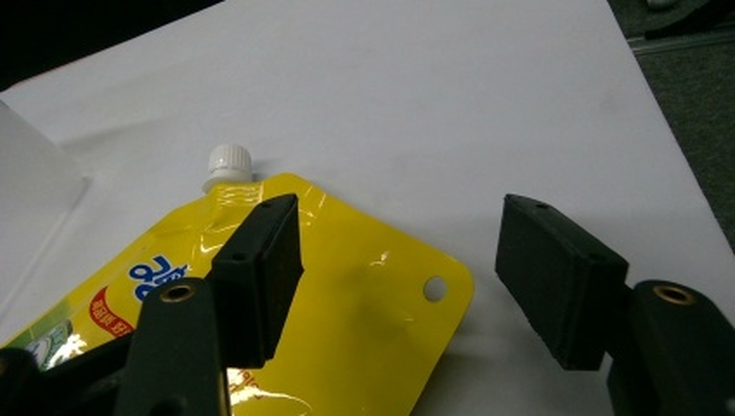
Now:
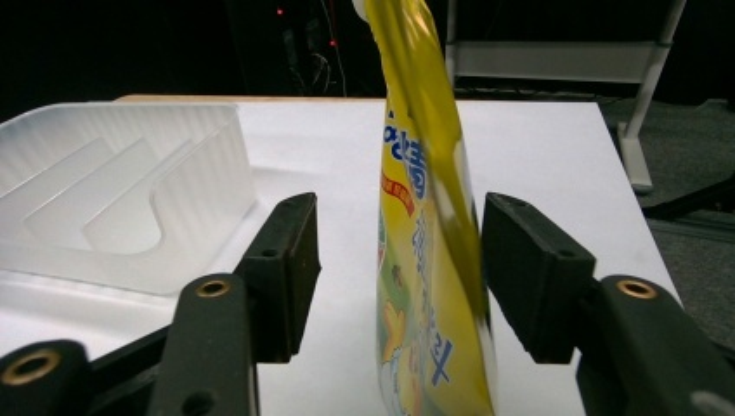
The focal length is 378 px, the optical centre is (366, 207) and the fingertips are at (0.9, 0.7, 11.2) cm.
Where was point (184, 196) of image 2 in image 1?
out of view
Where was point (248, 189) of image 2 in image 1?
[71, 172]
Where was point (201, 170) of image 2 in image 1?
out of view
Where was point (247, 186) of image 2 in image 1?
[67, 169]
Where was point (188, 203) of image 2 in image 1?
out of view
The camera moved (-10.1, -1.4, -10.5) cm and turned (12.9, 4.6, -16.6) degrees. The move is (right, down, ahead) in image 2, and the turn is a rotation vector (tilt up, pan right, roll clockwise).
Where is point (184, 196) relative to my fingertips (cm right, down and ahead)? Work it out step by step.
In image 1: out of view, so can't triangulate
Estimated depth: about 25.5 cm
Right of the camera = (x - centre x) * depth / focal length = (184 - 366) * 25.5 / 378 = -12.3 cm
Down from the camera = (y - centre y) * depth / focal length = (196 - 207) * 25.5 / 378 = -0.7 cm
From the fingertips = (right, down, depth) - fingertips = (-12.3, -0.7, 25.5) - (0.9, 0.7, 11.2) = (-13.2, -1.4, 14.3) cm
Would the fingertips close on that exact spot? no
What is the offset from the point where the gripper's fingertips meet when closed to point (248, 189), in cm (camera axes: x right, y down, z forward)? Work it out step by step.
In image 1: (71, 172)
Lens distortion: small
With the camera's turn undone = (71, 172) rotated by (-12.9, -4.6, 16.6) degrees = (38, 165)
Disparity in x = 38 - 248 = -210 px
Pixels from centre = 38 - 366 = -328 px
Depth = (focal length * move right - pixels from centre * move ahead) / disparity = (378 * (-10.1) - (-328) * (-10.5)) / (-210) = (-3817.8 - 3444) / (-210) = -7261.8 / (-210) = 34.6 cm
Right of the camera = (x - centre x) * depth / focal length = (248 - 366) * 34.6 / 378 = -10.8 cm
Down from the camera = (y - centre y) * depth / focal length = (189 - 207) * 34.6 / 378 = -1.6 cm
From the fingertips = (right, down, depth) - fingertips = (-10.8, -1.6, 34.6) - (0.9, 0.7, 11.2) = (-11.7, -2.3, 23.4) cm
Would the fingertips close on that exact spot? no
